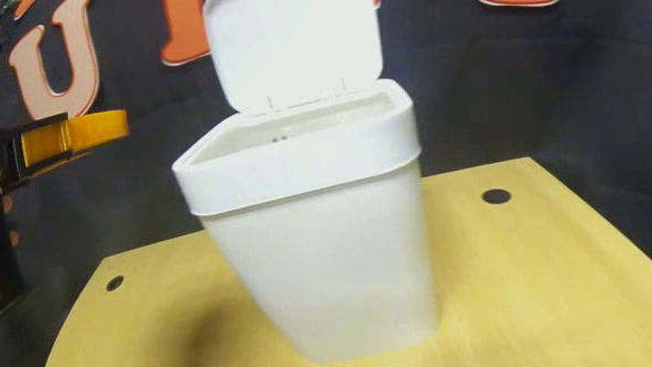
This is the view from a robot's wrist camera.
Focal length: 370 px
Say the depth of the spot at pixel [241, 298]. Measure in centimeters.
Estimated at 50.4 centimeters.

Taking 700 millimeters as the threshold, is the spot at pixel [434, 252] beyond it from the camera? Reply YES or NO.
NO

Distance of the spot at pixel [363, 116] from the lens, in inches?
15.0 inches, roughly.

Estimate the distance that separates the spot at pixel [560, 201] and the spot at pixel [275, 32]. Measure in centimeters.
I'd say 51.2 centimeters.

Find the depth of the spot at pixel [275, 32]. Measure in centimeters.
It's roughly 37.1 centimeters from the lens.

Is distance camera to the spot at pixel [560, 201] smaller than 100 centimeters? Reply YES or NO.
YES

